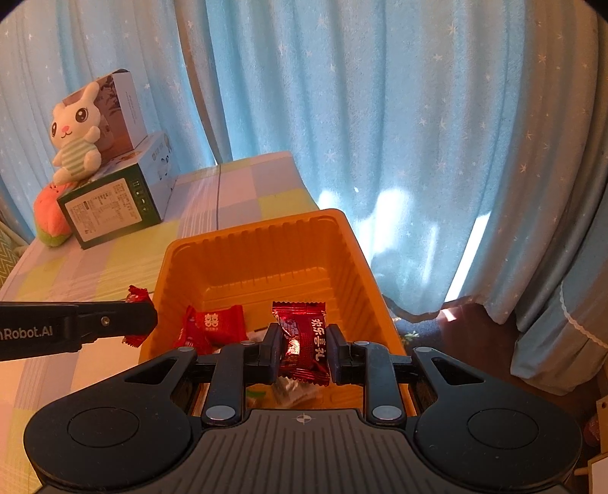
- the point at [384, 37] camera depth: 0.477 metres
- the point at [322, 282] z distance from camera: 0.336 metres
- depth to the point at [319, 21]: 0.473 metres
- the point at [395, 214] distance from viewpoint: 0.823 metres
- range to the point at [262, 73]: 0.585 metres
